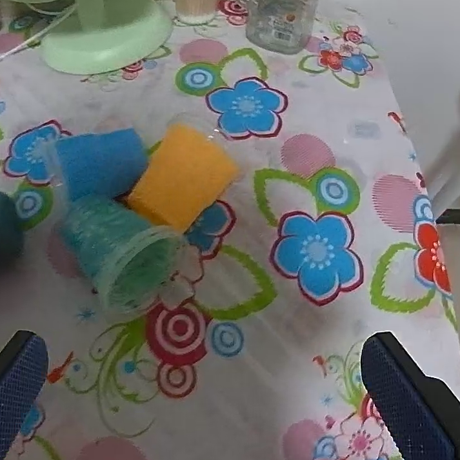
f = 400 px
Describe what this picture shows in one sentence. Blue, orange and green cups lie on their sides on a table covered with a colourful flower-patterned cloth, with two dark gripper fingers at the lower edges.
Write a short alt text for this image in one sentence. Three colourful cups lie on a floral tablecloth in front of a gripper.
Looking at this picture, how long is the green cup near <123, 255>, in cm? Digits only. 9.1
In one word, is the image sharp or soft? Soft
